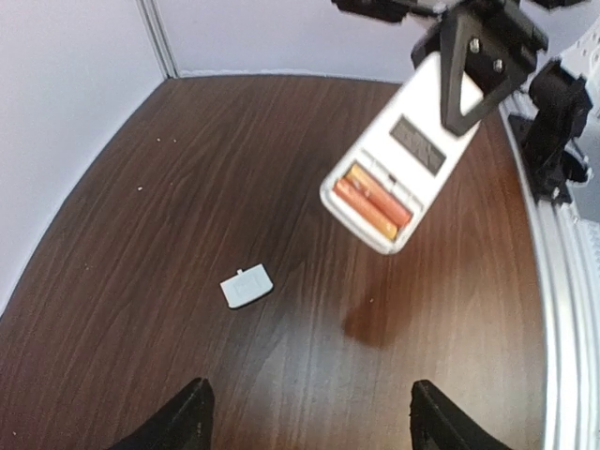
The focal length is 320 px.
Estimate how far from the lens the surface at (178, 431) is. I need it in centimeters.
The camera depth at the surface at (178, 431) is 6.4 centimeters.

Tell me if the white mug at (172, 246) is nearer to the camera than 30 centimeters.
I don't see any white mug in this image.

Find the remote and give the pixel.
(403, 155)

